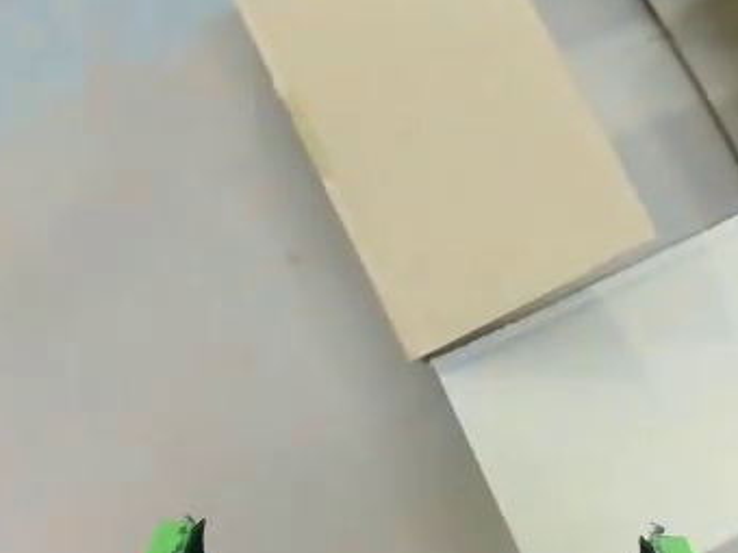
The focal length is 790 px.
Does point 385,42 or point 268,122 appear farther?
point 268,122

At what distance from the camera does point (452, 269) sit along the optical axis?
0.334 meters

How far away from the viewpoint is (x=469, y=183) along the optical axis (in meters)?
0.328

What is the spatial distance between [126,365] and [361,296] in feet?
0.503

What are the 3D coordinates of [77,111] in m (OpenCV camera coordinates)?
(-0.196, -0.114, 0.502)

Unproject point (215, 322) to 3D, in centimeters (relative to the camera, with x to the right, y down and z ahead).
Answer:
(-9.3, 2.7, 47.1)

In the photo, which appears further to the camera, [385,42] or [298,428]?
[298,428]

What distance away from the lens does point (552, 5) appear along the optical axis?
47.0cm

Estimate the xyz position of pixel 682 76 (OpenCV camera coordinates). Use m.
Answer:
(0.193, -0.127, 0.455)

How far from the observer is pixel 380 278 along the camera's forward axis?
35.3cm

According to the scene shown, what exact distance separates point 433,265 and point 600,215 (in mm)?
77

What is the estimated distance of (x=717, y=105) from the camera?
0.444m

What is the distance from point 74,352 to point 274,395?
0.446 ft

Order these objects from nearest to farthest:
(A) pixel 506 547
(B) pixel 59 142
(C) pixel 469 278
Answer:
(C) pixel 469 278 → (A) pixel 506 547 → (B) pixel 59 142

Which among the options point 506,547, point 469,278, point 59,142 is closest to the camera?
point 469,278

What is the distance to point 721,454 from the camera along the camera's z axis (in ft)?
1.034

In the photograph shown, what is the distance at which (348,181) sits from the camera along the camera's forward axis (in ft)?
1.178

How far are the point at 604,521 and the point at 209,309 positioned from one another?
0.876ft

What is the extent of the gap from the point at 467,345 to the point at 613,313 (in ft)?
0.223

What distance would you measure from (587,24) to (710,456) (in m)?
0.280

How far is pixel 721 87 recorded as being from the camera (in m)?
0.445

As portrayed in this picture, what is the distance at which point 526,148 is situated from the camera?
0.313 metres

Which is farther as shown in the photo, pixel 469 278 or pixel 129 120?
pixel 129 120
